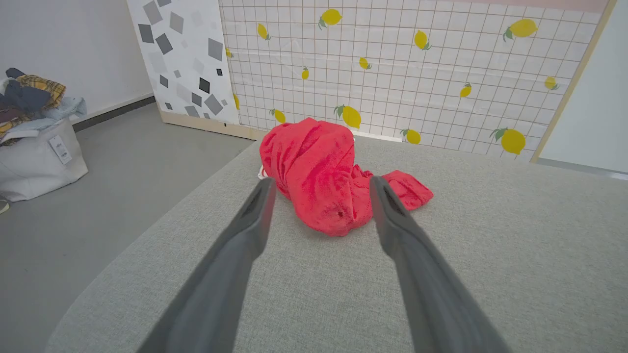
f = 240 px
The distance from the camera to the tag @ <60, 148> is 91.1 cm.
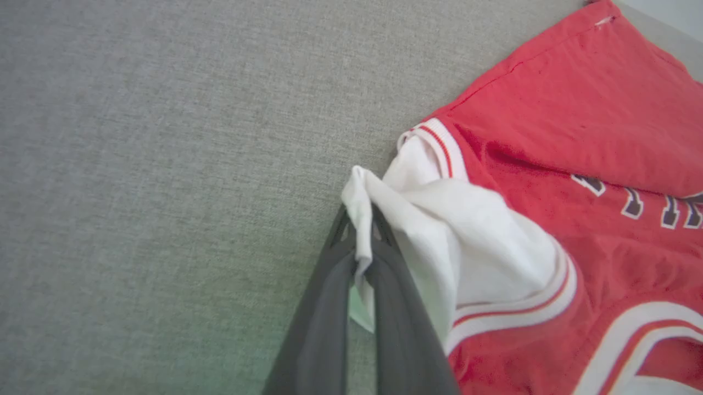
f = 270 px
The distance from the camera to the white sleeve @ <466, 236> is 8.5 cm.
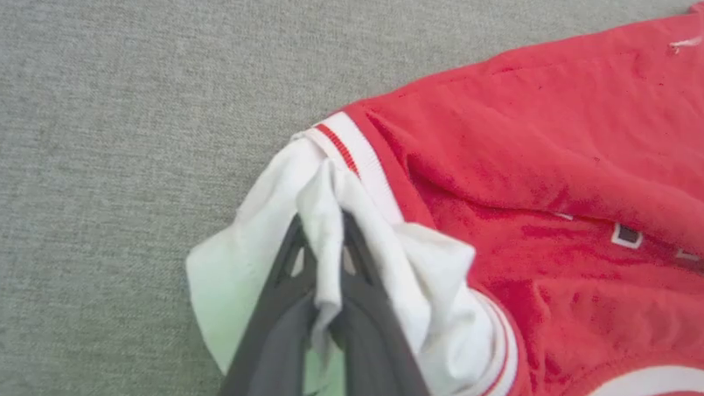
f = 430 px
The distance from the camera to the spot at <368, 122> is 14.5 cm.
